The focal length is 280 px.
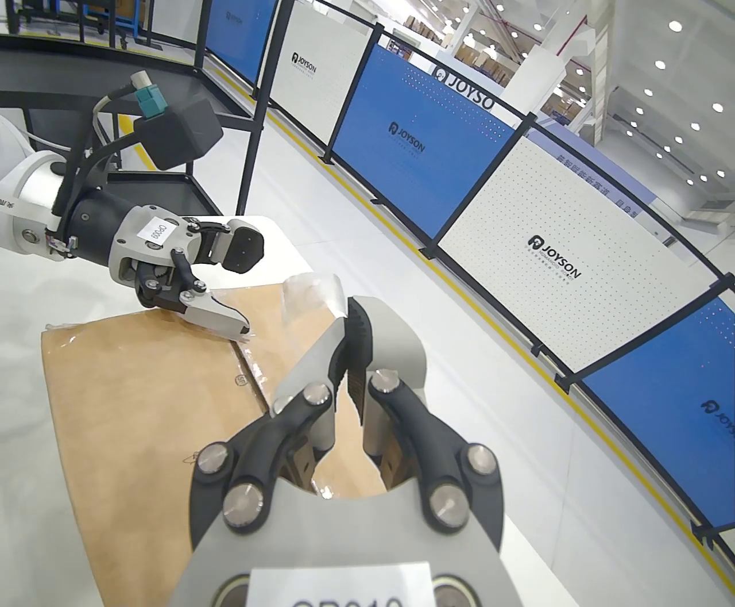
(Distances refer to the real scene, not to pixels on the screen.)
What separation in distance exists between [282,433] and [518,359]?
224.7 cm

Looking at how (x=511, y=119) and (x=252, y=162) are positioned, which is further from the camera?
(x=511, y=119)

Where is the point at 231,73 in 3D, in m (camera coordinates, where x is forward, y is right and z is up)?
(3.092, -1.431, 2.687)

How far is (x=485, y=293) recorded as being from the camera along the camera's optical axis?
2.250m

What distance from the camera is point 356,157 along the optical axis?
2609 millimetres

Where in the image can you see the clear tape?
[314,289]

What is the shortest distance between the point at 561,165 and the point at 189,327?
224.2 centimetres

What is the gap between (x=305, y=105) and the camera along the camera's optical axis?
2712mm

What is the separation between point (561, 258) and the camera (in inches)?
72.52

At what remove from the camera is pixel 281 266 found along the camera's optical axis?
1.952 ft

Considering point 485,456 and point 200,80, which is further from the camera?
point 200,80

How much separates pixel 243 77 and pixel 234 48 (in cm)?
33.7

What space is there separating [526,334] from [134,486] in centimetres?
246.3

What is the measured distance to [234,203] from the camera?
1.667m

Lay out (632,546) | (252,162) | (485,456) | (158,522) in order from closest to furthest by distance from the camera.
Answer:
(485,456)
(158,522)
(252,162)
(632,546)

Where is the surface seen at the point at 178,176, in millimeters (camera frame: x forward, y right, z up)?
(961, -621, 449)

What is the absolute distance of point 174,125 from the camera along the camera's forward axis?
6.40 inches

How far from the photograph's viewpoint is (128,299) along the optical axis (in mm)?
411
